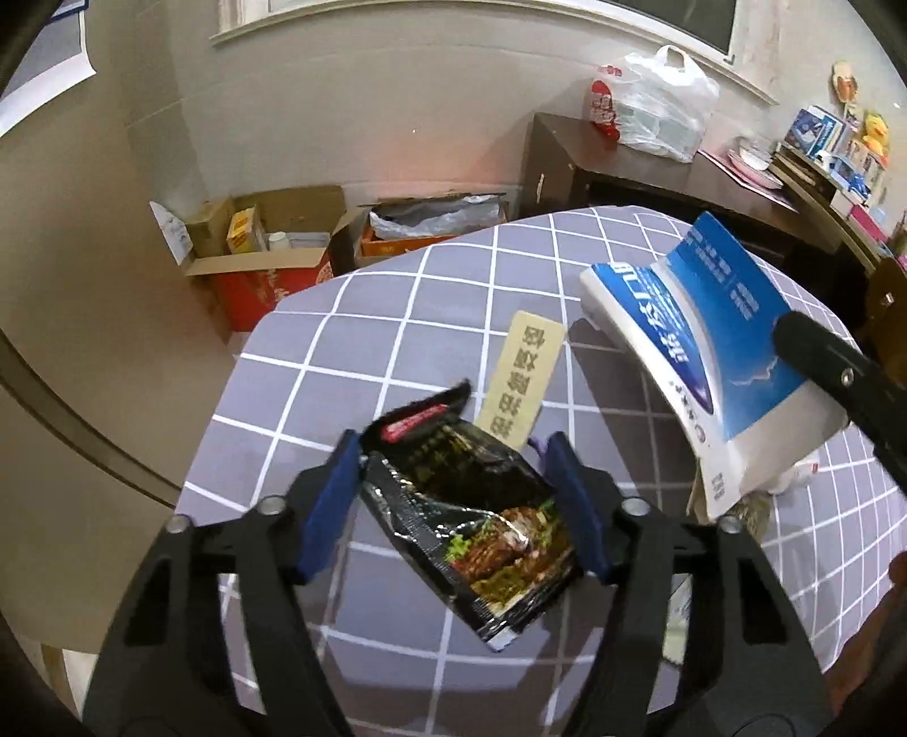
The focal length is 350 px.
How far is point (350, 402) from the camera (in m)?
0.131
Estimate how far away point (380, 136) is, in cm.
76.7
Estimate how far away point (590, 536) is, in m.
0.069
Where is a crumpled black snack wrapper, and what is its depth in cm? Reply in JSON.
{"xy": [465, 511], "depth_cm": 9.5}
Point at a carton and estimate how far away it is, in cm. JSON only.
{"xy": [681, 341], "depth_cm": 11.7}
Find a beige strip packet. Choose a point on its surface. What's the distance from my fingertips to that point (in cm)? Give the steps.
Where the fingertips would meet: pixel (456, 442), depth ≈ 13.1 cm
Beige strip packet: pixel (522, 380), depth ≈ 12.0 cm
Forward = object depth - fingertip depth = 12.0 - 13.1 = -1.1 cm
Right of the fingertips ≈ 2.3 cm
Down from the fingertips ≈ -2.4 cm
Straight-line distance = sqrt(forward^2 + right^2 + down^2) = sqrt((-1.1)^2 + 2.3^2 + (-2.4)^2) = 3.5 cm
